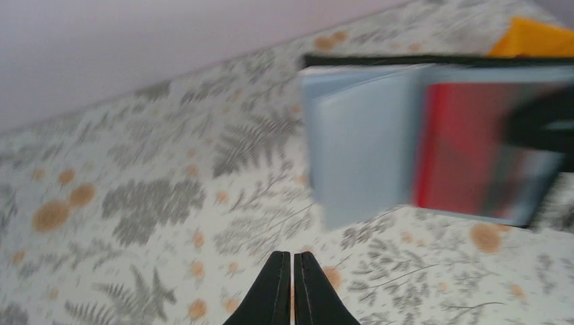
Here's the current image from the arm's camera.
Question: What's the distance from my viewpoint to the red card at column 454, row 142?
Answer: 0.162 m

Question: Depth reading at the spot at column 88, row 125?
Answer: 0.428 m

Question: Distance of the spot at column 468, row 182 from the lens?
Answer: 0.171 m

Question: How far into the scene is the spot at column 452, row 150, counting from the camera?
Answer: 0.165 m

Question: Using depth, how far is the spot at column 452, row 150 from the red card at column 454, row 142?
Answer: 0.005 m

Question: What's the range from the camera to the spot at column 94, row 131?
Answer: 0.424 m

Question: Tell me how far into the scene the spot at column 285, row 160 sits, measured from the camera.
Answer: 0.422 m

